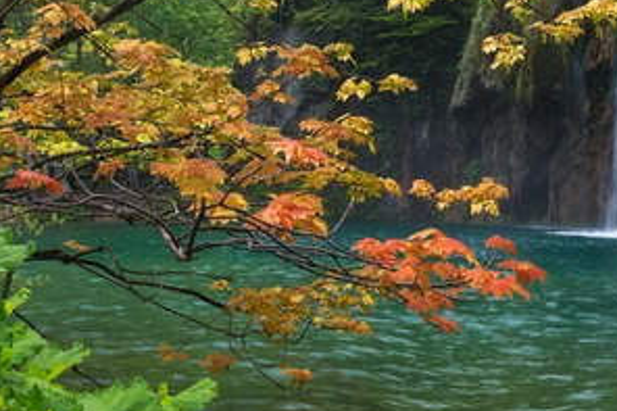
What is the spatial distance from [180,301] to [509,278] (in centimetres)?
1073

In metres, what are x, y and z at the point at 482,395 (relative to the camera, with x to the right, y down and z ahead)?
(1.63, 1.77, 9.12)

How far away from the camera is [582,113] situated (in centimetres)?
3249

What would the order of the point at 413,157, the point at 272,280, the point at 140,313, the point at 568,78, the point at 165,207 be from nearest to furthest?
1. the point at 165,207
2. the point at 140,313
3. the point at 272,280
4. the point at 568,78
5. the point at 413,157

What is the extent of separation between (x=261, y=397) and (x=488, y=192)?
373 centimetres

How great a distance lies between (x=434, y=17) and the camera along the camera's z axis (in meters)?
36.9

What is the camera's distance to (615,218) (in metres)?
30.2

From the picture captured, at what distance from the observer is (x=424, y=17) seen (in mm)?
36862

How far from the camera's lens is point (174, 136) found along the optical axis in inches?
208

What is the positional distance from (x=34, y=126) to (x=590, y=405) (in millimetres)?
5588

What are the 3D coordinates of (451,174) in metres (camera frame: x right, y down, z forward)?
(5.84, -1.28, 39.33)

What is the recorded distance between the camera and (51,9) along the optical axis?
5242 mm

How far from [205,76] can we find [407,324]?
8.70 meters

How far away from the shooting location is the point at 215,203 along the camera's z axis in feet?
16.1

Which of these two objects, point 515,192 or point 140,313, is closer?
point 140,313

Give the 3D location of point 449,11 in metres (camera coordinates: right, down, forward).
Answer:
(5.71, -7.86, 38.73)

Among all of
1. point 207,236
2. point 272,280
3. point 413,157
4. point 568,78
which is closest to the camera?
point 272,280

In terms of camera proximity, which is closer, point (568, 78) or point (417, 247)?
point (417, 247)

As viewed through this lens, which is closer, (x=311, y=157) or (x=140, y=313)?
(x=311, y=157)

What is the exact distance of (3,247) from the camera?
6.45 feet

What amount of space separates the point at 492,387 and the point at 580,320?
420cm

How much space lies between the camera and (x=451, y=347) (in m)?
11.6

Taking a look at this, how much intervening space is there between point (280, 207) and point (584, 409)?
15.5 ft
